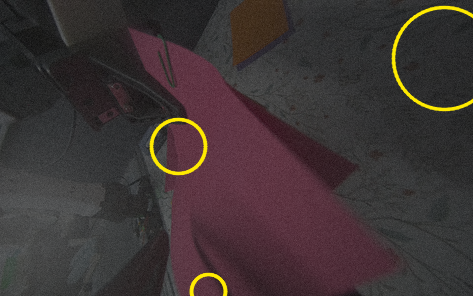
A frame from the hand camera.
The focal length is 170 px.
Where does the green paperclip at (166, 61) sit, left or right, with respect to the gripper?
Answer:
left
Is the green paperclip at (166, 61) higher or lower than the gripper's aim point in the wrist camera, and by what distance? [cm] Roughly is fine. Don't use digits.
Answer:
nine centimetres up
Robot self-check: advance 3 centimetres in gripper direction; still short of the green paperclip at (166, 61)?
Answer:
yep
